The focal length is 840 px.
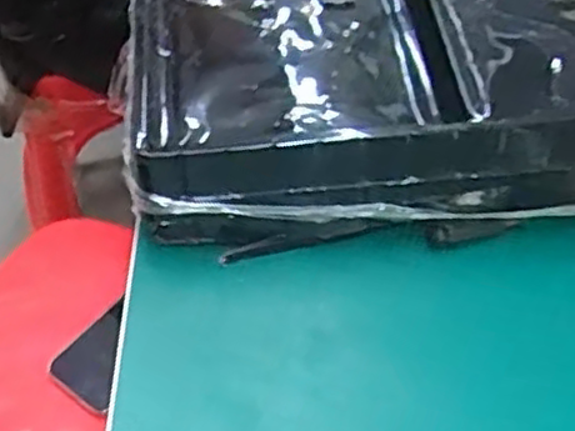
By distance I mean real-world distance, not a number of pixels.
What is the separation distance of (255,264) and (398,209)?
8.6cm

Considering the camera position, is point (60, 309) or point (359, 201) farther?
point (60, 309)

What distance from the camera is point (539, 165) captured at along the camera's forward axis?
0.465 meters

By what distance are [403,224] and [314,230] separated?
0.050 metres

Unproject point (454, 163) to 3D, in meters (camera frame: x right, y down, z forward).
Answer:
(0.089, -0.028, 0.458)

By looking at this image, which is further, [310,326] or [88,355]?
[88,355]

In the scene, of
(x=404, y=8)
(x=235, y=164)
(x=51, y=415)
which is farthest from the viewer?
(x=51, y=415)

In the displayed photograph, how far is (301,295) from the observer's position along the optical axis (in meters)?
0.475

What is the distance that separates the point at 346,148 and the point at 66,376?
42.7 cm

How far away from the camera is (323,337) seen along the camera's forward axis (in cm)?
46.0

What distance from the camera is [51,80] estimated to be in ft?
3.318

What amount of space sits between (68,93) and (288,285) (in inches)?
25.04

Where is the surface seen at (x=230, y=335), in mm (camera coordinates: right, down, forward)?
(-31, 66, 456)

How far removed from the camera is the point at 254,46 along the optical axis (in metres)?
0.565

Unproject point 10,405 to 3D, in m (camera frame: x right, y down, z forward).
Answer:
(-0.251, 0.172, 0.738)

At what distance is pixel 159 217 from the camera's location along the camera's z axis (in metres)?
0.461

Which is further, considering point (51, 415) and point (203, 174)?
point (51, 415)

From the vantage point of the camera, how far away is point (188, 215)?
18.09 inches

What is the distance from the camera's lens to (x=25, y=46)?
987 millimetres

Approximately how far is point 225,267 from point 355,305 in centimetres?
7.7

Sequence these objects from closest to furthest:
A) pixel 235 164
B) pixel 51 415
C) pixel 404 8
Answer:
pixel 235 164
pixel 404 8
pixel 51 415

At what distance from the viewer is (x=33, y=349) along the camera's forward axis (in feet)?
2.530

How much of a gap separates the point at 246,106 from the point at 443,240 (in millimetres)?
141
